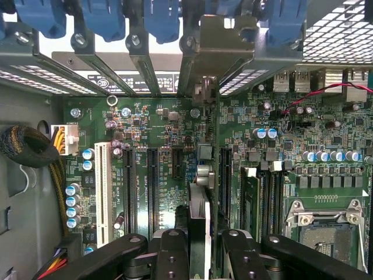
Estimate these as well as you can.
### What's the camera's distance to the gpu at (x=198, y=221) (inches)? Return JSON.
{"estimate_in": 5}

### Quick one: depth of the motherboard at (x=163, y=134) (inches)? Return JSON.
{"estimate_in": 8}

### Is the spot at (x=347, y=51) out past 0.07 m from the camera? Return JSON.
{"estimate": true}

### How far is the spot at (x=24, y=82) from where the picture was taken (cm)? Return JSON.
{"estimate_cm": 13}

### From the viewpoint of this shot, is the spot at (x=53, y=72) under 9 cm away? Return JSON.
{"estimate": false}

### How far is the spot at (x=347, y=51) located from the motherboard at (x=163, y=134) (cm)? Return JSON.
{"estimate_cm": 14}

